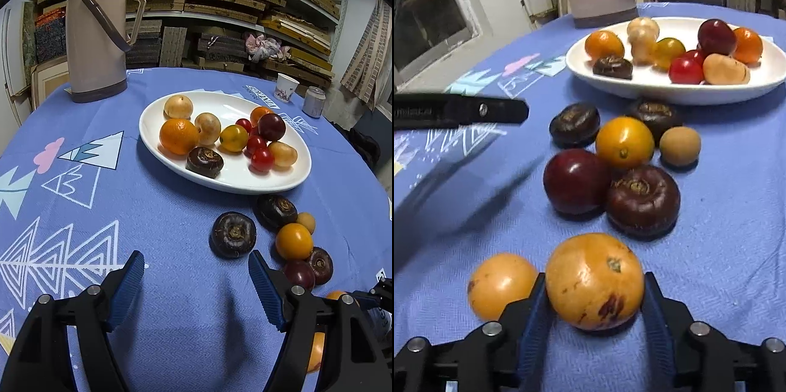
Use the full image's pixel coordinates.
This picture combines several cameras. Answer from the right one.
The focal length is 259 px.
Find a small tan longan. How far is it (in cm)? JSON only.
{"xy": [680, 146], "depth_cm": 15.4}
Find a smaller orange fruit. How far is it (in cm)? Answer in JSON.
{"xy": [502, 284], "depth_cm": 11.3}
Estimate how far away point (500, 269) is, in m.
0.118
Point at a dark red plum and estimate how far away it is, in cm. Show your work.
Pixel: (576, 181)
Edges: (543, 174), (607, 193)
Size in the image = sqrt((607 - 543)^2 + (193 - 174)^2) = 67 px
True size ≈ 3.9 cm
Depth = focal length * true size / size in the image = 259 * 3.9 / 67 = 15.1 cm
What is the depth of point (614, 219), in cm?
14.1
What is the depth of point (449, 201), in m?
0.203
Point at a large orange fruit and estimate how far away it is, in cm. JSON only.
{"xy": [595, 281], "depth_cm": 9.6}
